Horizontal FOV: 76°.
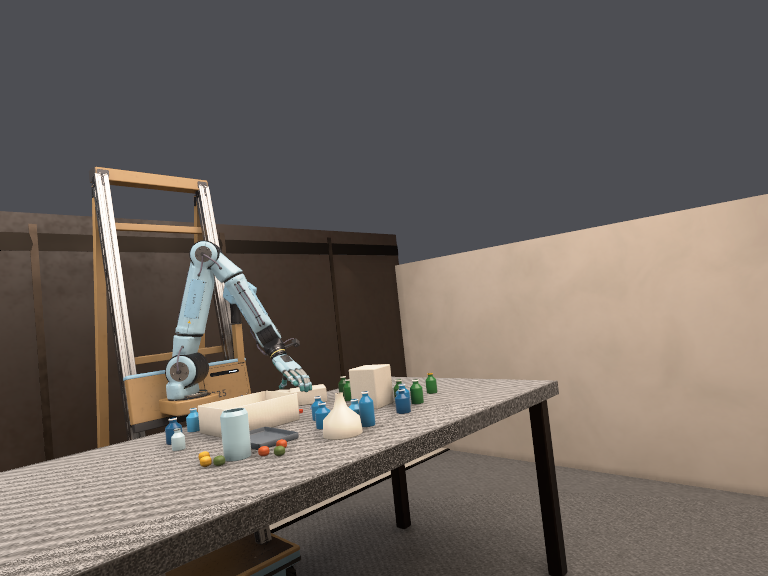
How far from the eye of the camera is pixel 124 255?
7.944 ft

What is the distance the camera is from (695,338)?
2455 millimetres

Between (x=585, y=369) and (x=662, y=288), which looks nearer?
(x=662, y=288)

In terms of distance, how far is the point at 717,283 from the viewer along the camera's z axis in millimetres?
2382

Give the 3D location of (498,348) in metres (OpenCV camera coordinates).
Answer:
(0.759, 0.401, 3.236)

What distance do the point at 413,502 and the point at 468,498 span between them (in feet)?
0.978

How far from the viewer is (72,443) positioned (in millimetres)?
2179

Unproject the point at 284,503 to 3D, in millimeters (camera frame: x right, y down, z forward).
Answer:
(-196, 426, 963)

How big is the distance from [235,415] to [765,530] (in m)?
2.179

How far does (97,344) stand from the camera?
6.494 ft

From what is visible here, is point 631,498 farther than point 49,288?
Yes

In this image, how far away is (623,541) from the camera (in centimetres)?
202.1

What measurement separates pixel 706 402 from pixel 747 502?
0.461m

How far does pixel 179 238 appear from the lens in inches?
103.35

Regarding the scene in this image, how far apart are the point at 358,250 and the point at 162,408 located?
203.5 centimetres

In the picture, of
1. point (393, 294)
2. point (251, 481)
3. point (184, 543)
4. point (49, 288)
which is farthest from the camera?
point (393, 294)

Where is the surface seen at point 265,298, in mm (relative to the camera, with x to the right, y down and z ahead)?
(-722, 64, 2973)

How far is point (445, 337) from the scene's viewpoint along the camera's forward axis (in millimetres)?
3534

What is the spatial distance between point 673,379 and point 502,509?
43.74 inches

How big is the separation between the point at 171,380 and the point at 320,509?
1.361 metres

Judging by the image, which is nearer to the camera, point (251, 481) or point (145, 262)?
point (251, 481)

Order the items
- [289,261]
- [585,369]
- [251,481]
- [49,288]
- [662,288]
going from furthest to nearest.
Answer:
[289,261] > [585,369] > [662,288] > [49,288] > [251,481]

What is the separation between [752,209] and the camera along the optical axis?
2.276 m
